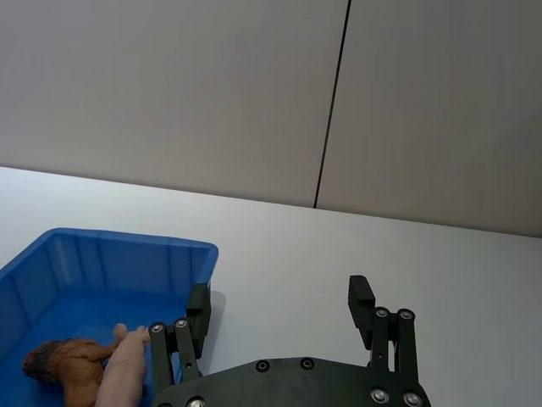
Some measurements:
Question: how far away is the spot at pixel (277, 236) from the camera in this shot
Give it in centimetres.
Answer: 49.7

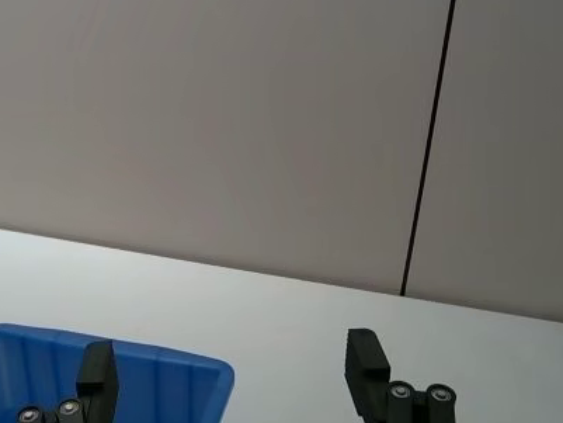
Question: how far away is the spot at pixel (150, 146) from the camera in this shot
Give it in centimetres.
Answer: 58.5

